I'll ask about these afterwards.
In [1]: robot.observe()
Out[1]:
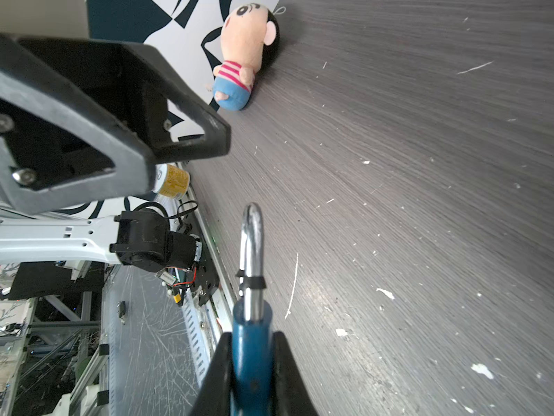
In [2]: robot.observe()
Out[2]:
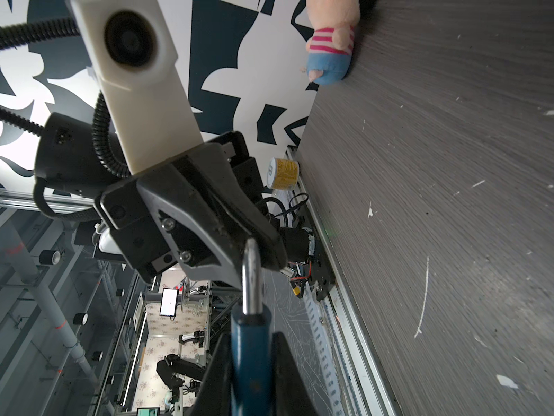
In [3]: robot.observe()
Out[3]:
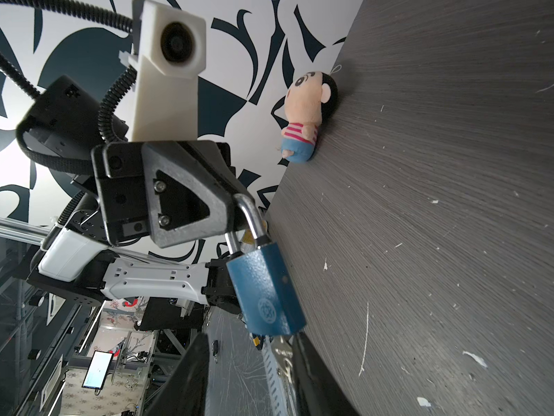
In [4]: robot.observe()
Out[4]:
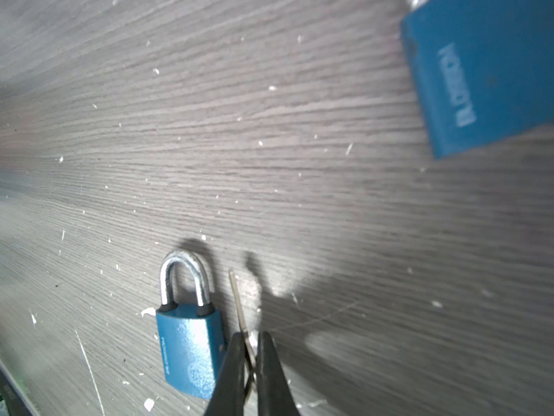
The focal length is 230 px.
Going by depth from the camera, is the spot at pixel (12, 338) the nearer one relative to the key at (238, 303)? No
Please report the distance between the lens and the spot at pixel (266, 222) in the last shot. 0.096 m
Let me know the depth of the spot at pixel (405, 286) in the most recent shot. 0.078 m
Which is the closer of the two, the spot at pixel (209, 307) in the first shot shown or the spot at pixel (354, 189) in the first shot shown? The spot at pixel (354, 189) in the first shot shown
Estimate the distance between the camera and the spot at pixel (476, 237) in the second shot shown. 0.211 m
